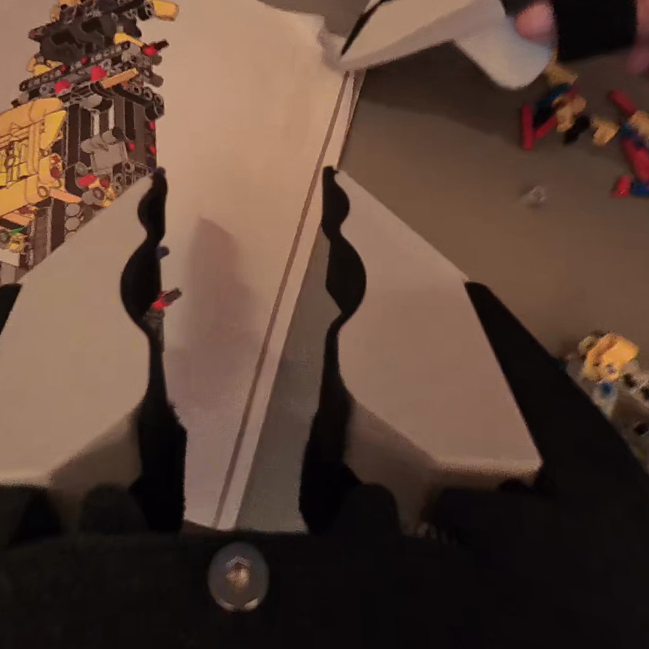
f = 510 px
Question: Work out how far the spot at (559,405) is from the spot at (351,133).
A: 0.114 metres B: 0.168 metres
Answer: B

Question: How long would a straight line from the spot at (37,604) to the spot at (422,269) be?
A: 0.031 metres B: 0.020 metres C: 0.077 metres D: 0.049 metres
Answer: C

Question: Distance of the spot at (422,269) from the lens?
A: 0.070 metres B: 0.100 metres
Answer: B

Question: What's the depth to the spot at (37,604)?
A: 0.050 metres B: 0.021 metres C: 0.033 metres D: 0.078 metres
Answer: A

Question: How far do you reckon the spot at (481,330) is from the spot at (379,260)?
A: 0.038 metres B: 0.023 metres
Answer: B

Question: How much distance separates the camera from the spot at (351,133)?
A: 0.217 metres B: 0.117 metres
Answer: A

